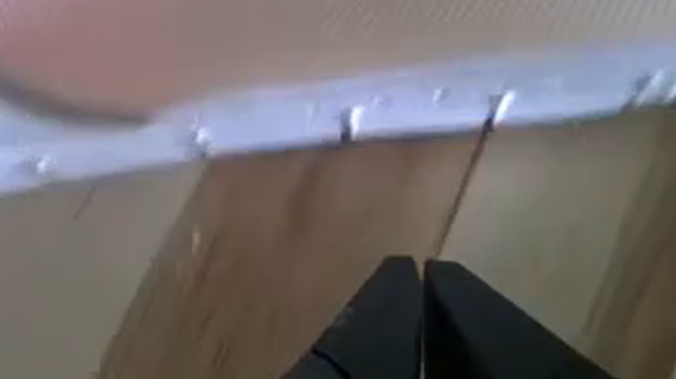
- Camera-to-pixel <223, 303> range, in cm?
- Pixel <223, 303> sits about 12.8 centimetres away.
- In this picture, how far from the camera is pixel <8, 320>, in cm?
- Roughly 12.8 centimetres.
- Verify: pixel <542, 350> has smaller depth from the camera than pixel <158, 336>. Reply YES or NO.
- YES.
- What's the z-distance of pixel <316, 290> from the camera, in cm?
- The camera is 12.9 centimetres from pixel <316, 290>.
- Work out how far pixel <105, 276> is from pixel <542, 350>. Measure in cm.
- About 8.1 centimetres.
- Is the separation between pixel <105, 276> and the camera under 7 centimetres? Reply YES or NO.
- NO.
